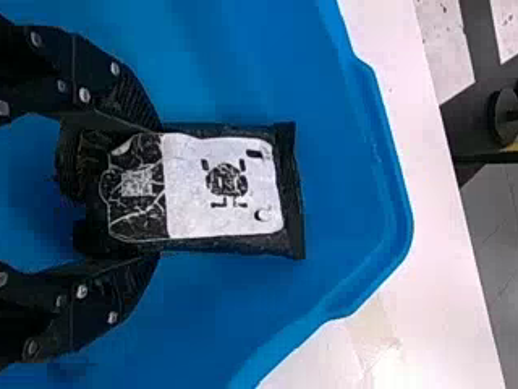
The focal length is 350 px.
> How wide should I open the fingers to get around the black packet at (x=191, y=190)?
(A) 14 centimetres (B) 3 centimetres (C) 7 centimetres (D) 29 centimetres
C
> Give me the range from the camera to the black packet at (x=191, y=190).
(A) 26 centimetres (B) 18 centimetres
B
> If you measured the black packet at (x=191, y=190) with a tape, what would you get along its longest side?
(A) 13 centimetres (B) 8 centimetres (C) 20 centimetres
A
